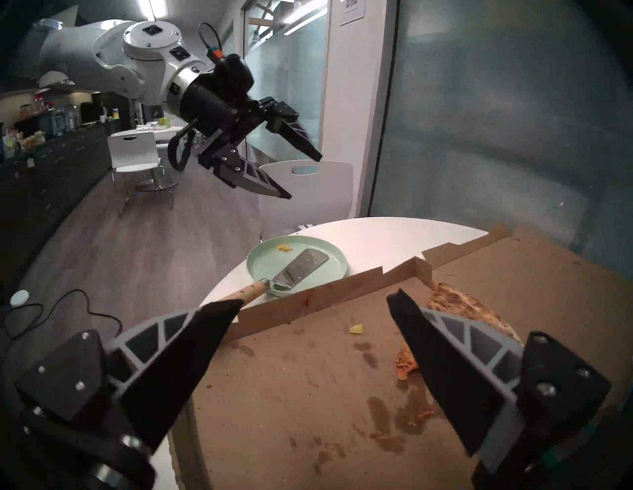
Does the mint-green plate located at x=267, y=260 sit beyond the 30 centimetres mark from the camera? Return a boolean. Answer: true
Find the distance between point x=426, y=439 and the camera. A rough figure will do. Write numbers in words. Answer: twenty centimetres
what depth is point x=337, y=24 at
A rough figure will do. Write numbers in words. Answer: one hundred seventeen centimetres
Point x=293, y=12 — depth? A rough figure will do. Write numbers in words. Answer: one hundred eighty-six centimetres
